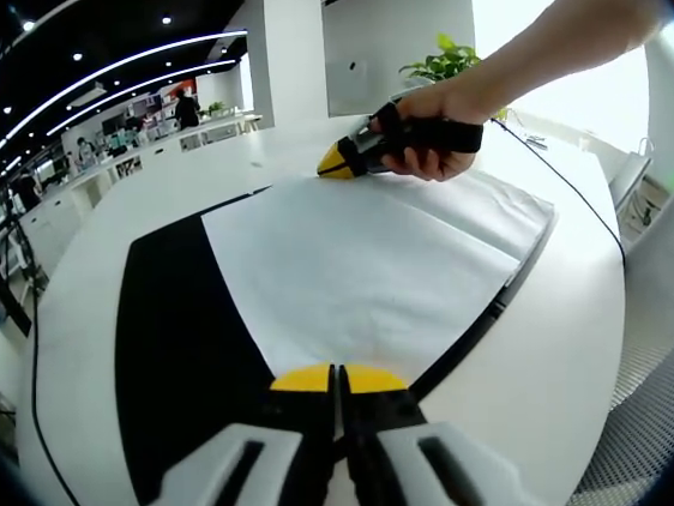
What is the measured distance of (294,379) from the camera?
0.094 m

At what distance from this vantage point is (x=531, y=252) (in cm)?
18.6

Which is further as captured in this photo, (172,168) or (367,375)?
(172,168)

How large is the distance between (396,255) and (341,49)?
3.950 meters

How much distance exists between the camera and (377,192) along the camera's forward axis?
0.274 m

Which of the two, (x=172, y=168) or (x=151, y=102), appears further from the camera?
(x=151, y=102)

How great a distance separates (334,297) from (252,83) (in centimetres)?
331.6

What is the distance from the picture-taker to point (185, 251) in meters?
0.226

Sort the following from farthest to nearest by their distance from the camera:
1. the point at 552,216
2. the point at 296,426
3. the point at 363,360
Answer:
the point at 552,216, the point at 363,360, the point at 296,426

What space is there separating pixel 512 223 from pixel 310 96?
9.785ft

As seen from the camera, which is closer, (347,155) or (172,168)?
(347,155)

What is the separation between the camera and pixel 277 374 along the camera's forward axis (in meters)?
0.120

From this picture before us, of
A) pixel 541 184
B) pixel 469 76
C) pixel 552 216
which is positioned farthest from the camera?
pixel 541 184

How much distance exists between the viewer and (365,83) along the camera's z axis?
8.975 feet

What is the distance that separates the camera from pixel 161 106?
10.702 feet

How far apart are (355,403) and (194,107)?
4.749 metres

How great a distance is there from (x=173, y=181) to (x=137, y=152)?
1903 mm

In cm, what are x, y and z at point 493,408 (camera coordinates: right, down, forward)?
(7.9, 7.9, 9.2)

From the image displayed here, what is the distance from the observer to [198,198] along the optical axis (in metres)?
0.346

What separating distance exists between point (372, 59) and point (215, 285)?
3499mm

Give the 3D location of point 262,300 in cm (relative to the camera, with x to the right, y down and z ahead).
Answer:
(-5.1, 3.3, 16.6)

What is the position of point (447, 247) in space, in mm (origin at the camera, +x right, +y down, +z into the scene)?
(88, -4, 188)

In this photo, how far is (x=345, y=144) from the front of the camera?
28.9cm
